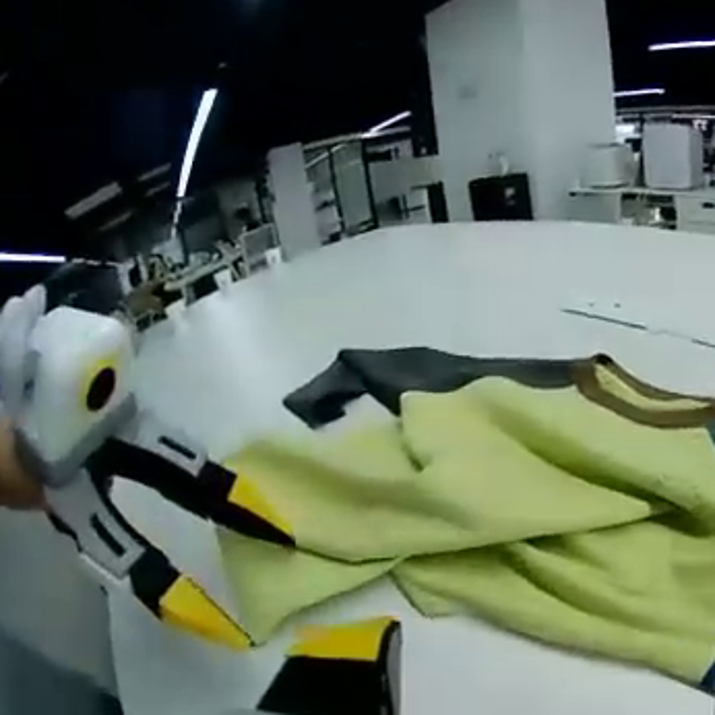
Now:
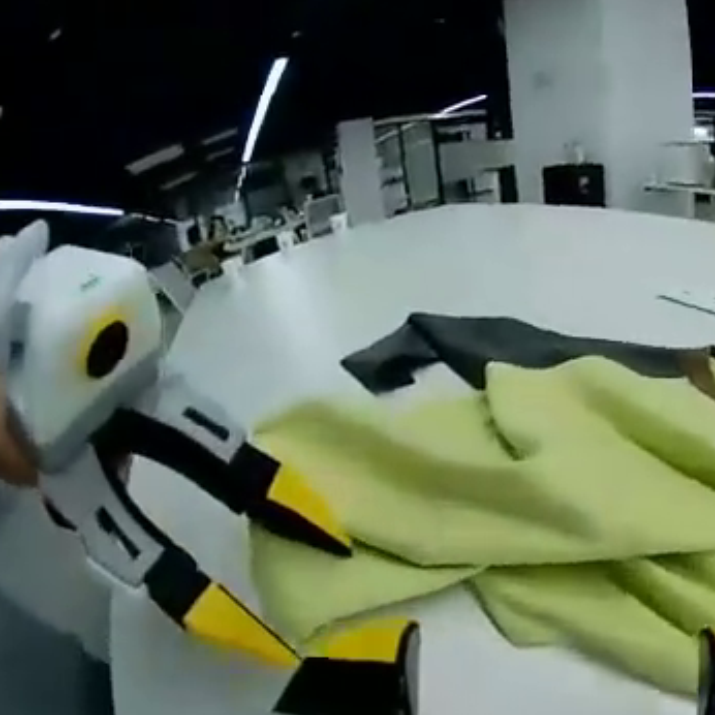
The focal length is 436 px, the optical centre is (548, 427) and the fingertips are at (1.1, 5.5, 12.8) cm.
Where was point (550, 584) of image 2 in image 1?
[452, 568]
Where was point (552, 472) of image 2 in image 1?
[452, 479]
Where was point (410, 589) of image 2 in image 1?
[346, 583]
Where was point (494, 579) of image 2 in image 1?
[409, 568]
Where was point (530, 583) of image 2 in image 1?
[436, 569]
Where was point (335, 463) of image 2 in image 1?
[281, 486]
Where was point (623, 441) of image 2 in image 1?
[514, 447]
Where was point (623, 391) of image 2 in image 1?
[516, 405]
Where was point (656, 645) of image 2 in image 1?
[537, 610]
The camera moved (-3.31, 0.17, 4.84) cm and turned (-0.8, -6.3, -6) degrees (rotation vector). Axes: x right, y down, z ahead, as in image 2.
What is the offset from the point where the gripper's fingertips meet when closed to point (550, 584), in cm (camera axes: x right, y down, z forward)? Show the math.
In image 1: (452, 568)
Lens distortion: too large to triangulate
Estimated depth ≈ 16.7 cm
Right of the camera ≈ 0.1 cm
Down from the camera ≈ 6.3 cm
From the fingertips = (right, down, depth) - fingertips = (0.1, 6.3, 16.7) - (1.1, 5.5, 12.8) = (-1.0, 0.8, 3.9) cm
Between the fingers? no
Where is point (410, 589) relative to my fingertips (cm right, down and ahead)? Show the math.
In image 1: (346, 583)
Lens distortion: too large to triangulate
Estimated depth ≈ 16.4 cm
Right of the camera ≈ -5.7 cm
Down from the camera ≈ 6.7 cm
From the fingertips = (right, down, depth) - fingertips = (-5.7, 6.7, 16.4) - (1.1, 5.5, 12.8) = (-6.8, 1.2, 3.6) cm
Between the fingers? no
